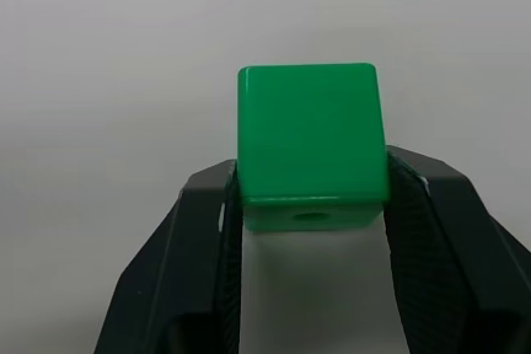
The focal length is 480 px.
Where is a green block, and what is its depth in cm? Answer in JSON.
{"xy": [314, 173], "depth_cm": 8.5}
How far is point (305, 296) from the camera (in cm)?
9.0
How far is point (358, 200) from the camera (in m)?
0.083
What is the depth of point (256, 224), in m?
0.096
